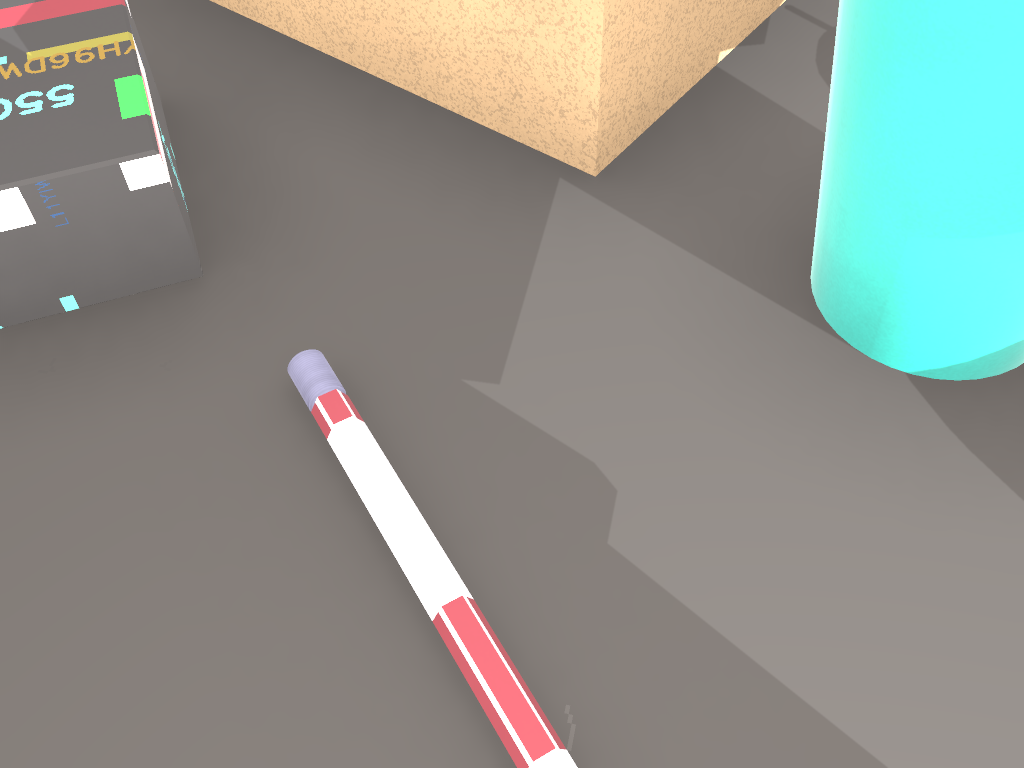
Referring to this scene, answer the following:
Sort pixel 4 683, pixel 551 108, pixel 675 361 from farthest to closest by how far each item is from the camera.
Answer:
pixel 551 108 → pixel 675 361 → pixel 4 683

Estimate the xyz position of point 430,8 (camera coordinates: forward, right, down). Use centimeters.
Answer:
(26.0, -2.1, -9.6)

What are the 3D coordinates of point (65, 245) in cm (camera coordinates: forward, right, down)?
(22.3, -9.7, -3.0)

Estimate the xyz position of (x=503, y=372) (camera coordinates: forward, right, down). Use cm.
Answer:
(22.2, -0.2, -0.2)

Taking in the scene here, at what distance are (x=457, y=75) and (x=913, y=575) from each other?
0.168 m

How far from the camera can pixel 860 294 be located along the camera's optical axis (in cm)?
21.1

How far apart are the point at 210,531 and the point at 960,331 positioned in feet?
0.502

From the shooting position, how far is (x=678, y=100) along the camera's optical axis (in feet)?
0.928

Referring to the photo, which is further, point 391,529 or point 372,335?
point 372,335

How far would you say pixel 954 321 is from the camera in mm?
201

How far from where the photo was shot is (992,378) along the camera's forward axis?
218 mm

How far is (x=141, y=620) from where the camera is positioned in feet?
0.613

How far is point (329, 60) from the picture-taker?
29.9 centimetres

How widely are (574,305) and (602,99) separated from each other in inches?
2.04

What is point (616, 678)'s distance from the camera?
0.583ft

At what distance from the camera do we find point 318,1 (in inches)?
11.28

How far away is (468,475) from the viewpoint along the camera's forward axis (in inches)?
8.08

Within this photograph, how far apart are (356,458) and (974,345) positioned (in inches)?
4.97

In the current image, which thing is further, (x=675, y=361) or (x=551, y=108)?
(x=551, y=108)

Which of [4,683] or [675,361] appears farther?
[675,361]

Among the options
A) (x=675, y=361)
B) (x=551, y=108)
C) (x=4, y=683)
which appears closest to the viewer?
(x=4, y=683)

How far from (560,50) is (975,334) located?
0.370 ft
